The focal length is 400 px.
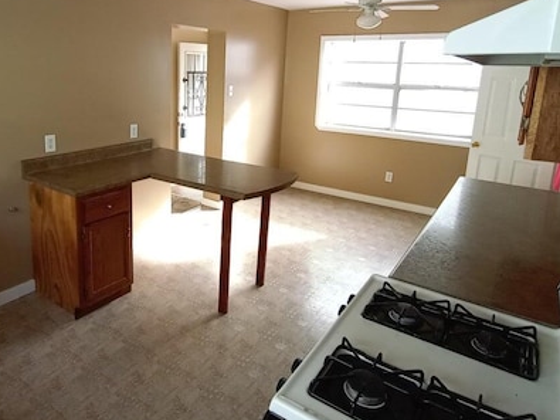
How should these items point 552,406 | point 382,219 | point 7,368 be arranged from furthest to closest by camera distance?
point 382,219 → point 7,368 → point 552,406

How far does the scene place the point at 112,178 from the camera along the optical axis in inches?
103

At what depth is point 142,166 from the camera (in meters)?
2.94

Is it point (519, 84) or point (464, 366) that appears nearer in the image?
point (464, 366)

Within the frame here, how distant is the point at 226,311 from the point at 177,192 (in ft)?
9.00

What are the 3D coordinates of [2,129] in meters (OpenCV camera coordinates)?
(-1.82, -0.52, 2.34)

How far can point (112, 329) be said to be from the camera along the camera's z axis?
2.56m

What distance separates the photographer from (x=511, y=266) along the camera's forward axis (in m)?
1.84

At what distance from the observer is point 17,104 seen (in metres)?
2.38

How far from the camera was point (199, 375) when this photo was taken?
2315 millimetres

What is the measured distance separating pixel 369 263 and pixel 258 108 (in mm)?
2449

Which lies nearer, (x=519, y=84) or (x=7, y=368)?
(x=7, y=368)

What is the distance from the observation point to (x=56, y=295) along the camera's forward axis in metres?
2.69

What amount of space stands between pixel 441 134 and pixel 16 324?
4.71m

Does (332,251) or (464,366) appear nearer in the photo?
(464,366)

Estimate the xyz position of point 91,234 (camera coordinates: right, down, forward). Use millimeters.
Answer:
(-1226, 162, 2484)

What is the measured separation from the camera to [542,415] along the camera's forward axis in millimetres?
1064

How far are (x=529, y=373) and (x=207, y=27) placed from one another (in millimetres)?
3785

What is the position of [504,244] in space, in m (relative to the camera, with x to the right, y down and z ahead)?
(0.98, 0.14, 2.06)

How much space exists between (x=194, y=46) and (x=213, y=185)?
3180 millimetres

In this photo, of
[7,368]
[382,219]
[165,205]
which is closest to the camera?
[7,368]

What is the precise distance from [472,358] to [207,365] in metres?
1.57

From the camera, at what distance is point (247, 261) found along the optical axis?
12.0 ft
